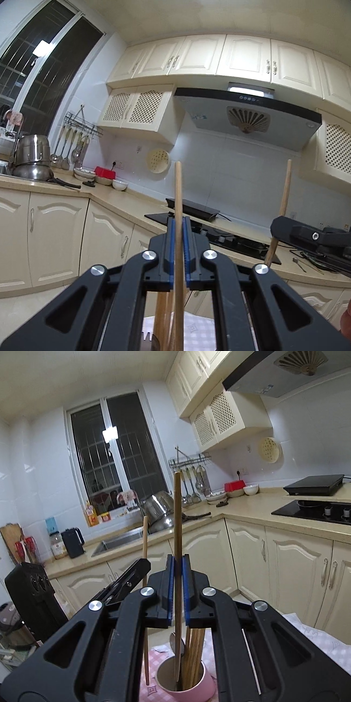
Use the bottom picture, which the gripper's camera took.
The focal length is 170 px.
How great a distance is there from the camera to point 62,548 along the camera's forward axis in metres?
1.25

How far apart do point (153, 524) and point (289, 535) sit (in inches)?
37.34

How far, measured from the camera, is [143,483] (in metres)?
1.62

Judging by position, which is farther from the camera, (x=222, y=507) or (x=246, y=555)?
(x=222, y=507)

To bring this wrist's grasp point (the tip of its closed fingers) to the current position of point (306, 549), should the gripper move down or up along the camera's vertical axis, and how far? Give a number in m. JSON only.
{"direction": "down", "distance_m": 0.076}

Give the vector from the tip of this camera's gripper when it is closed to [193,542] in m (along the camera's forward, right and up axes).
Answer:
(0.994, 0.117, -0.083)

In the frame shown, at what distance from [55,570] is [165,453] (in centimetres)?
143.0

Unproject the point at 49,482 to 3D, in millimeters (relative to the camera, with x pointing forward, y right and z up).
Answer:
(1232, -1222, 408)

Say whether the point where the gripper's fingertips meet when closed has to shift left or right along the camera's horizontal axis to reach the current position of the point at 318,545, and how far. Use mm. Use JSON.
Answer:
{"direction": "right", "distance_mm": 554}

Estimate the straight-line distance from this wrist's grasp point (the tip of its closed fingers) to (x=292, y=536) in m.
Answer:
0.70

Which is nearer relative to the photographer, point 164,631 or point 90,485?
point 164,631

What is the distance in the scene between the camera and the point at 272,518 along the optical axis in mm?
725

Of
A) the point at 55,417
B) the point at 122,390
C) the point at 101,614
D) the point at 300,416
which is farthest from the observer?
the point at 122,390

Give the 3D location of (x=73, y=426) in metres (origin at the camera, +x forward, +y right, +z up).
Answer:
(1.311, -1.117, 1.055)

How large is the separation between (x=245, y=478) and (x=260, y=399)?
0.83m

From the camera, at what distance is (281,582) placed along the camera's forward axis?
29.68 inches

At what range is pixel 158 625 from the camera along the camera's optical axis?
6.9 centimetres

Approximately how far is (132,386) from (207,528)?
175.6 cm

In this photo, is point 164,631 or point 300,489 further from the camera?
point 164,631

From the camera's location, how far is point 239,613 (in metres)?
0.07

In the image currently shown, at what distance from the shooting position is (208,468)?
1.67 metres

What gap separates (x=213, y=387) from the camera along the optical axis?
36.92 inches

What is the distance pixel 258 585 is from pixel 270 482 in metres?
0.87

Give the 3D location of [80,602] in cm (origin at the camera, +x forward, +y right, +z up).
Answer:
(97.0, -68.1, -55.3)

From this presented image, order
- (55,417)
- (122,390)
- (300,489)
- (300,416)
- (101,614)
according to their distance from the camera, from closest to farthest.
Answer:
(101,614), (300,489), (300,416), (55,417), (122,390)

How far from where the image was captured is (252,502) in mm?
1180

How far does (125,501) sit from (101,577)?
636mm
